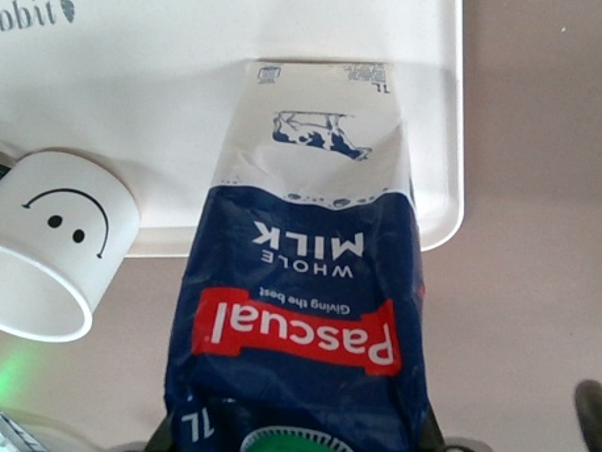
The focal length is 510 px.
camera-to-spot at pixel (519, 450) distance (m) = 0.53
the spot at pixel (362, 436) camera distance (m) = 0.11
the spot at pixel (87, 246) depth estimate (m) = 0.31
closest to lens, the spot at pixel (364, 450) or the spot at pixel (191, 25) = spot at pixel (364, 450)
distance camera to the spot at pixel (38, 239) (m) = 0.29
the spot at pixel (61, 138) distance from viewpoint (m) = 0.33
